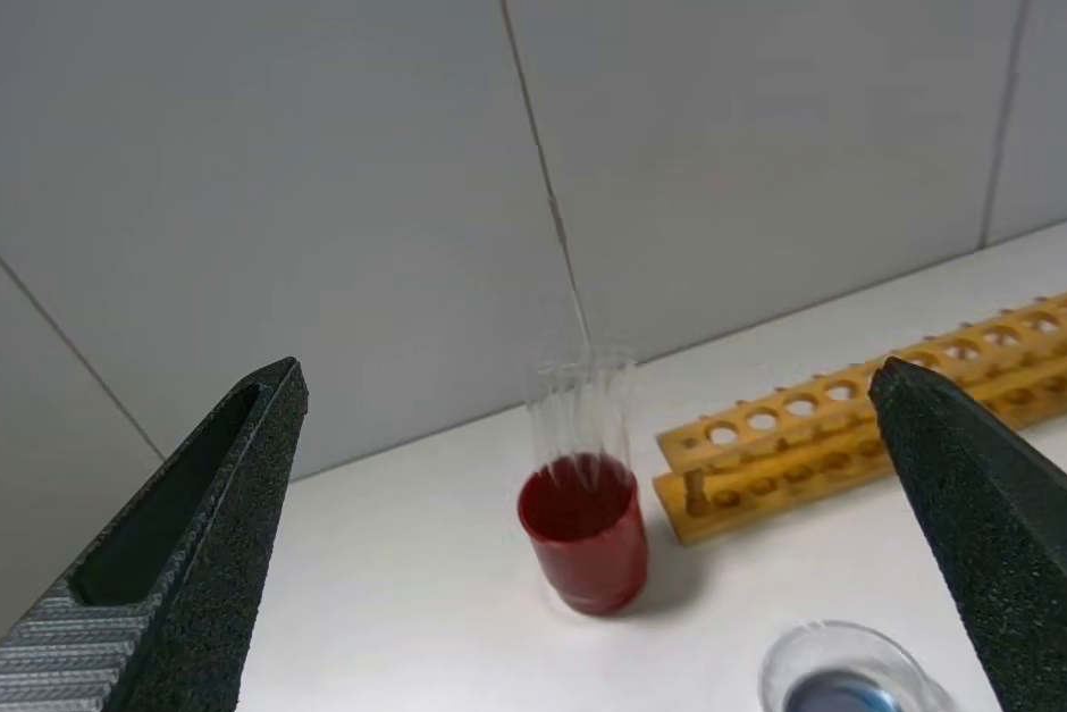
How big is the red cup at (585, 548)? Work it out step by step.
Physical size ~ 11.3 cm
Opposite edges: (570, 457), (597, 613)
Apparent size = sqrt((597 - 570)**2 + (613 - 457)**2) = 158 px
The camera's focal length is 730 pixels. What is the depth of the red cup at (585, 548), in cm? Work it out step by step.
Depth = focal length * physical size / apparent size = 730 * 11.3 / 158 = 52.2 cm
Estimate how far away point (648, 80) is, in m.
0.545
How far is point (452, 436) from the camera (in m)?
0.705
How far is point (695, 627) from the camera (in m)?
0.495
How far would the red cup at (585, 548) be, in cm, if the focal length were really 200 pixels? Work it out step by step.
Depth = focal length * physical size / apparent size = 200 * 11.3 / 158 = 14.3 cm
